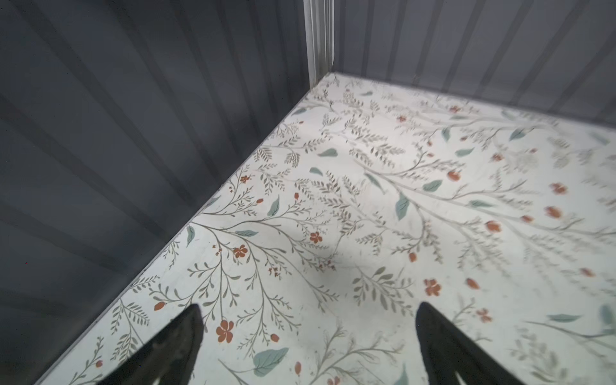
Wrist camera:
Depth to pixel (250, 180), please. (in millimetres) A rough figure will do. Just the number.
=> 318
How far back from pixel (364, 324) is pixel (511, 112) along the optical axis (millimetres)? A rough figure will do. Just the number.
=> 149
Give the depth of pixel (259, 108) relative to the camera. (in millimetres) A rough figure will do. Just the number.
=> 397
how far away is pixel (228, 104) from the camera in this shot
(in millimetres) A rough figure will do. Just the number.
=> 335
What's the distance to pixel (441, 32) from the camera position (millimetres)? A rough figure will do. Just the number.
=> 377
What's the depth to pixel (373, 93) (millimetres)? A rough figure will do. Just the number.
=> 419
Can you measure pixel (259, 108) to pixel (511, 112) (millimetres)? A rough figure will do. Just the number.
=> 425
Pixel (364, 324) from pixel (373, 93), distance (millimetres)? A rough figure will do. Just the number.
=> 371
